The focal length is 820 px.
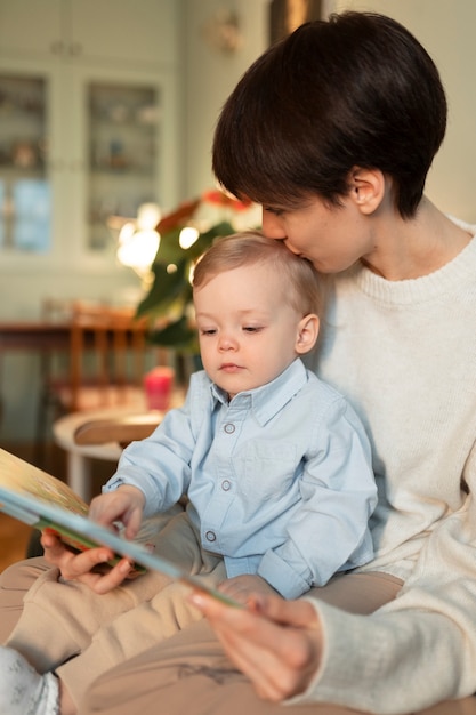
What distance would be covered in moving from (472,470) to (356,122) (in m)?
0.47

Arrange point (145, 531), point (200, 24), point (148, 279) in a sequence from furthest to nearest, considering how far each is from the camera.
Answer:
point (200, 24) > point (148, 279) > point (145, 531)

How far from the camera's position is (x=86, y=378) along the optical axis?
411 cm

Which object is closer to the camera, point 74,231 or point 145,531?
point 145,531

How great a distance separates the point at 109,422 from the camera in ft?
5.47

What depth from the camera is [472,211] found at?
137 centimetres

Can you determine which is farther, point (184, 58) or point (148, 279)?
point (184, 58)

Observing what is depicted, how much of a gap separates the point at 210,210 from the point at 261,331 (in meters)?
3.18

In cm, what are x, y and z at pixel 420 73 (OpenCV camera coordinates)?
(22, -35, 100)

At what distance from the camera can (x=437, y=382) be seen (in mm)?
1105

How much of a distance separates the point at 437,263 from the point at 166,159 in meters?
4.02

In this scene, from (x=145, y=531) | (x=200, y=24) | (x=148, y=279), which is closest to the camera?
(x=145, y=531)

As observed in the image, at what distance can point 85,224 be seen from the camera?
4.86 metres

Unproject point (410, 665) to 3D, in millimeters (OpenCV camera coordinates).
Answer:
(174, 311, 824)

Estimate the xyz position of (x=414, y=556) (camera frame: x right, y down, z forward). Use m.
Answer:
(0.25, 0.28, 1.14)

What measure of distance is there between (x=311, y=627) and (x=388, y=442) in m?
0.43

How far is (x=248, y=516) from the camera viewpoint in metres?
1.12

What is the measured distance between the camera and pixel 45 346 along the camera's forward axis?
374 centimetres

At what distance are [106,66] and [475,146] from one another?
3.88 m

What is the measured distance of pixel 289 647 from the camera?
72cm

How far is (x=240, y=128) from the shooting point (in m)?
1.03

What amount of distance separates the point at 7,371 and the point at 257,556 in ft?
13.0

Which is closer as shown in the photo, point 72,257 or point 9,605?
point 9,605
